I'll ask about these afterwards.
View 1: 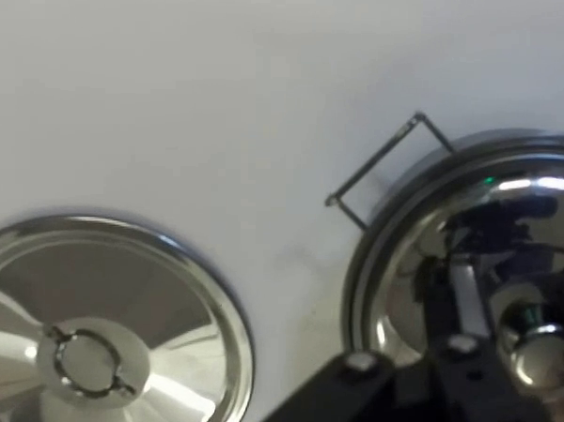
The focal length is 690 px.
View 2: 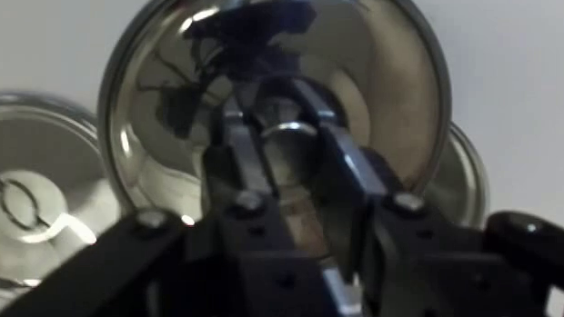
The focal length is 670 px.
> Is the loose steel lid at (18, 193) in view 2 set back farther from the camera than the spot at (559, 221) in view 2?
no
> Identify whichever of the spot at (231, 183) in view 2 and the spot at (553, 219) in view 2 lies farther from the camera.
the spot at (553, 219) in view 2
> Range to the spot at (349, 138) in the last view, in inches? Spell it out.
six inches
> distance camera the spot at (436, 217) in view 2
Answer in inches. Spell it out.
five inches
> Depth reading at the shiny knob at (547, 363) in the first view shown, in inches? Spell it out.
six inches
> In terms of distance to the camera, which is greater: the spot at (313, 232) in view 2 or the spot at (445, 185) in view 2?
the spot at (445, 185) in view 2
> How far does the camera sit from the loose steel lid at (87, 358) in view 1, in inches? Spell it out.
nine inches
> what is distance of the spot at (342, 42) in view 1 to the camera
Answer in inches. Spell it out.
eight inches
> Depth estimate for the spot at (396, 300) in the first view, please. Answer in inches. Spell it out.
seven inches
